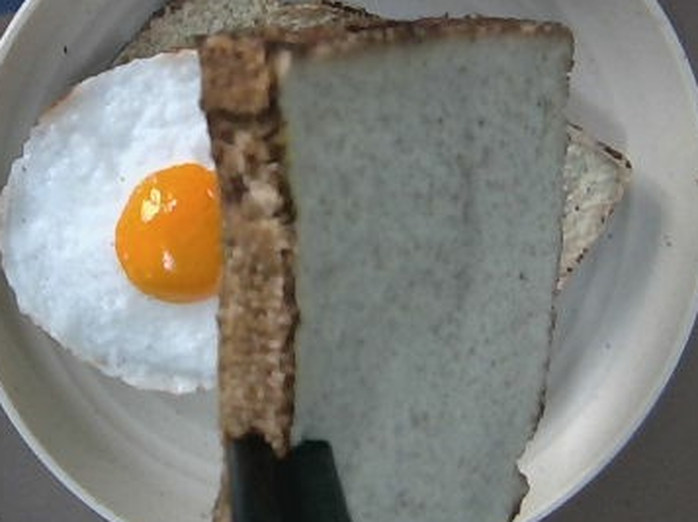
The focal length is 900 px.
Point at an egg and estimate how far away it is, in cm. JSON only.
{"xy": [110, 216], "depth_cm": 22.9}
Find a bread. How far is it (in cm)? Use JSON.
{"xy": [388, 153], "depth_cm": 14.7}
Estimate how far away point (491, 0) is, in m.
0.244
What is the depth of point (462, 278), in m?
0.163
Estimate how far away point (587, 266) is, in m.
0.257
